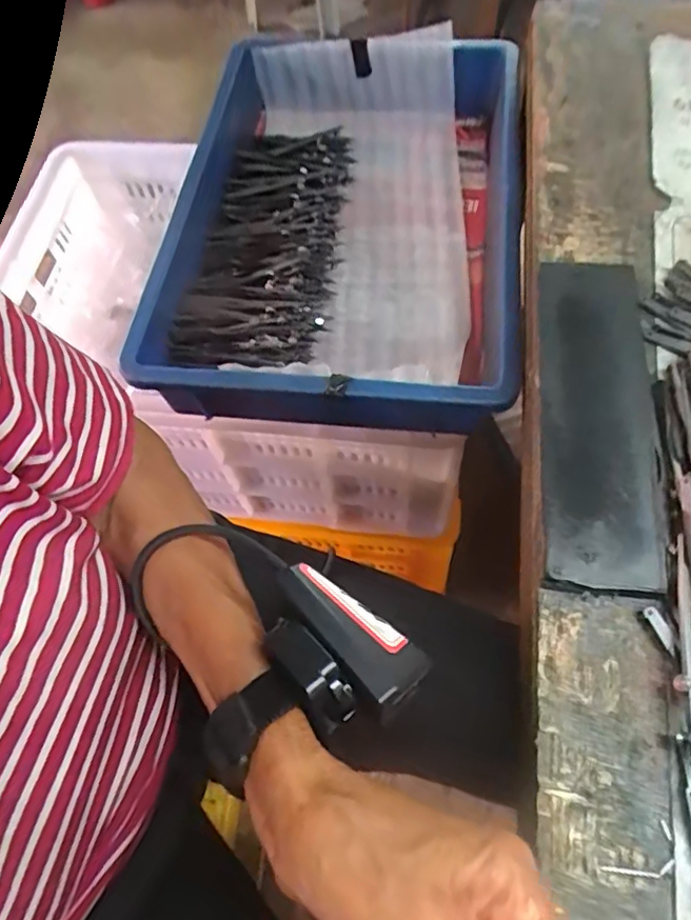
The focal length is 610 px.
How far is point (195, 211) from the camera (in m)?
0.487
